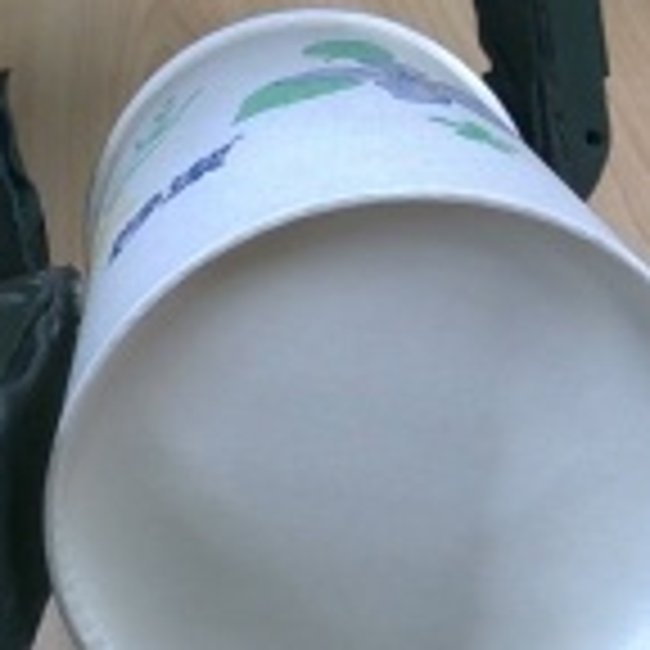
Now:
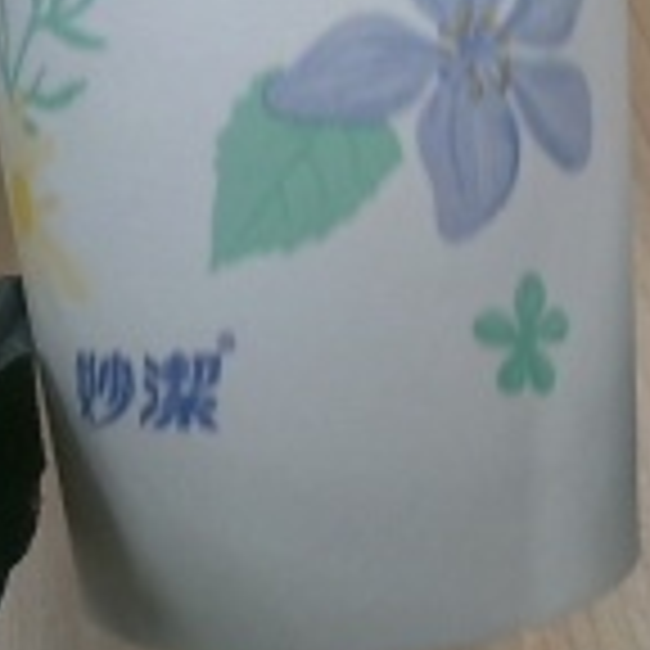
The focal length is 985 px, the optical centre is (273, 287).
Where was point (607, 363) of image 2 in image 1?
moved
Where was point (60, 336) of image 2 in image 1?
moved
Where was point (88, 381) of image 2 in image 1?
moved
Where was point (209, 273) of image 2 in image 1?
moved
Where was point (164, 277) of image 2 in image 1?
moved
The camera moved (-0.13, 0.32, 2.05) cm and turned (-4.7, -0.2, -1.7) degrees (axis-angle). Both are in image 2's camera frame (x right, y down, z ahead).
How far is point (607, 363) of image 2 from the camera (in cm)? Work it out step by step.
In image 1: it moved, so can't triangulate
Depth: about 7.9 cm
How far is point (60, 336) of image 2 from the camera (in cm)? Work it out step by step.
In image 1: it moved, so can't triangulate
Depth: about 8.2 cm
